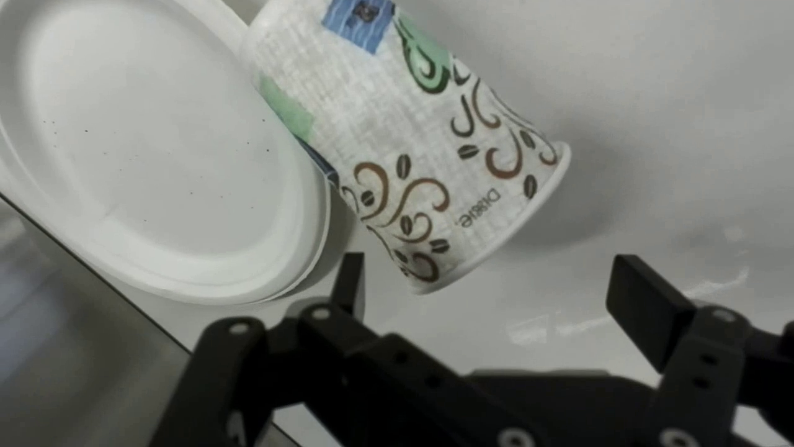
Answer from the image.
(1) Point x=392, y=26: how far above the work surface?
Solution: It's 0.051m up.
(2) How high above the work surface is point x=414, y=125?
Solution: Its height is 0.070m.
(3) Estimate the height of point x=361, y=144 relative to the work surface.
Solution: Its height is 0.074m.
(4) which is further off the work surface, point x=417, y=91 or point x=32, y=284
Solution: It's point x=417, y=91.
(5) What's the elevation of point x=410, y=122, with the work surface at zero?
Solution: It's 0.069m up.
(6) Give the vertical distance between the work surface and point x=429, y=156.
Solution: It's 0.074m up.
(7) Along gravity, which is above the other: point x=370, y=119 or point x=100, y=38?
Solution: It's point x=370, y=119.
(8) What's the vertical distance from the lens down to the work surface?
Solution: The camera is at 0.209m.
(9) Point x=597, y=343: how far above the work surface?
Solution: It's 0.000m up.
